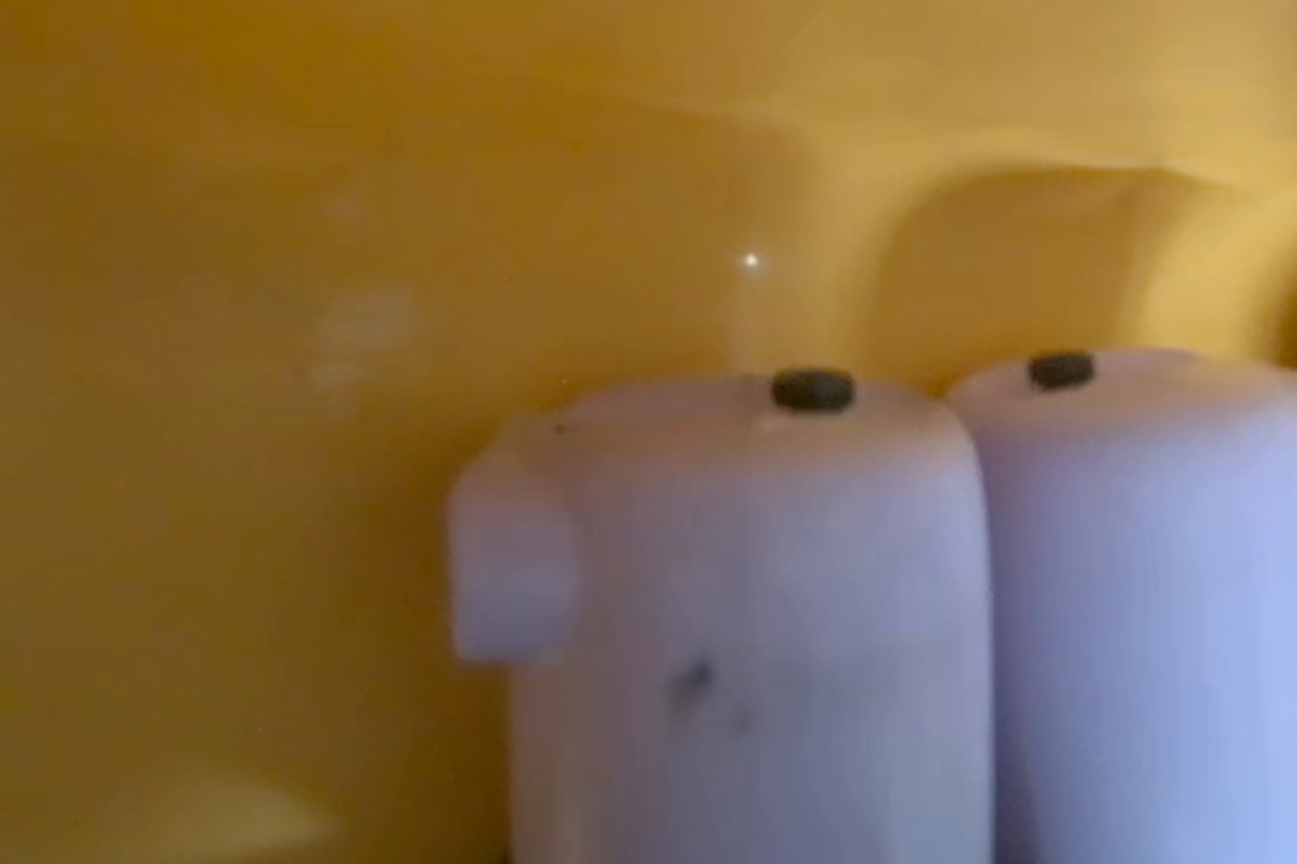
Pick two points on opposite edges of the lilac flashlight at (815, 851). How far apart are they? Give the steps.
Actual size ≈ 3.5 cm
Opposite edges: (514, 855), (989, 849)
Size in pixels = sqrt((989 - 514)^2 + (855 - 849)^2) = 475 px
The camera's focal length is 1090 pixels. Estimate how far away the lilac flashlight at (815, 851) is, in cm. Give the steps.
Distance from the camera = focal length * actual size / size in pixels = 1090 * 3.5 / 475 = 8.0 cm
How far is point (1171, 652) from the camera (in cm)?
9.0
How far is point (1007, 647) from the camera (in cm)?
9.0
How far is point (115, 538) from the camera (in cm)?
8.3
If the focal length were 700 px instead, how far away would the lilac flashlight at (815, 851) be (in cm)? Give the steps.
Distance from the camera = focal length * actual size / size in pixels = 700 * 3.5 / 475 = 5.2 cm
